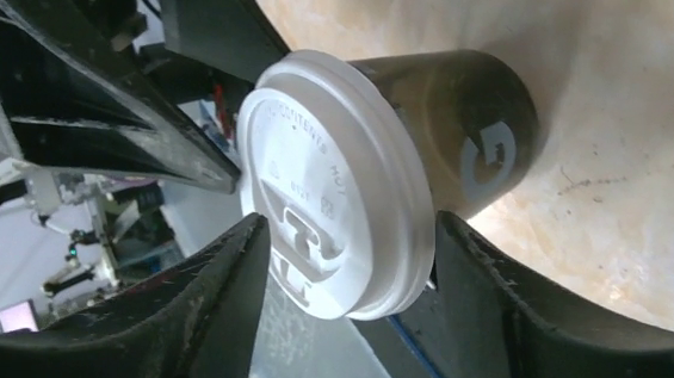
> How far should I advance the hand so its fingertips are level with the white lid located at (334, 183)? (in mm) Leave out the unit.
9
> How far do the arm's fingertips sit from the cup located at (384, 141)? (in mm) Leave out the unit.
26
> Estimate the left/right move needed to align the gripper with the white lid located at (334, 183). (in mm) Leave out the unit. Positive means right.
-5
